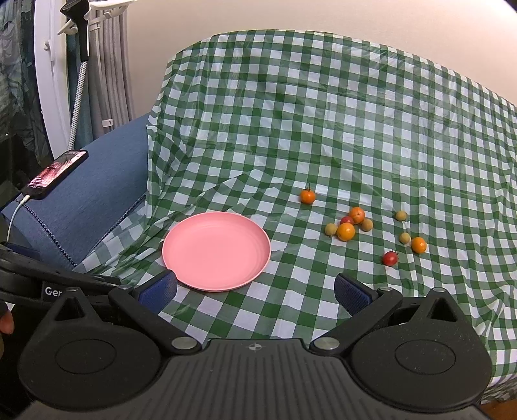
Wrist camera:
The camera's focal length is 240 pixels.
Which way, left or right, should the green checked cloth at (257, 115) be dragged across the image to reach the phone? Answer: left
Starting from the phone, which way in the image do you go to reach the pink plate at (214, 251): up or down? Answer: down
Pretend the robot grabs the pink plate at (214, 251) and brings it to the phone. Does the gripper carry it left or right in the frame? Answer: left
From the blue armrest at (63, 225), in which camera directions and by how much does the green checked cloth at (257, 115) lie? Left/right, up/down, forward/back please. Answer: right by 12.7 inches; up by 12.2 inches; forward by 14.2 inches
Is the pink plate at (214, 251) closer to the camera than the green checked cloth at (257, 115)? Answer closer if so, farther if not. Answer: closer
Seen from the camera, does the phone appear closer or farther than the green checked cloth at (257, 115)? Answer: closer
